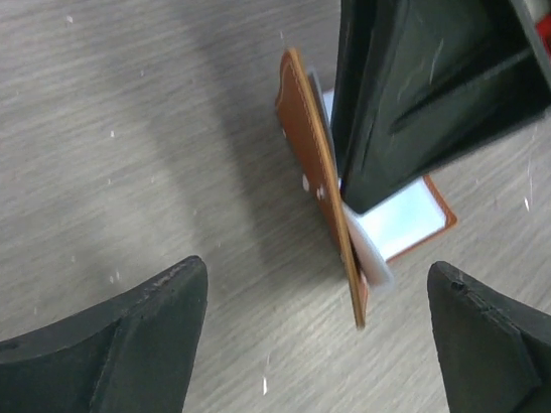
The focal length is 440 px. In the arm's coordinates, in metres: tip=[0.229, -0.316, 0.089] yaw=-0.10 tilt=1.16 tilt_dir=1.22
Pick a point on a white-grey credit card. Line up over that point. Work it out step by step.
White-grey credit card: pixel (370, 256)
Spot straight below the gripper: (243, 283)
Gap right in the picture ≈ 0.027 m
Gap up in the picture ≈ 0.008 m
Picture right, in the arm's axes = (cos(yaw), sin(yaw)) = (cos(-0.10), sin(-0.10)) = (0.995, -0.100)
Picture up, in the arm's axes = (-sin(yaw), cos(yaw)) = (0.100, 0.995)
Move = gap right × picture right + gap up × picture up = 0.027 × (0.995, -0.100) + 0.008 × (0.100, 0.995) = (0.028, 0.005) m
Goal = tip + move = (0.229, -0.316) + (0.028, 0.005) = (0.257, -0.311) m
Length of the move = √(0.028² + 0.005²) = 0.028 m
Already lined up (within 0.02 m)? 0.028 ≥ 0.02, so no
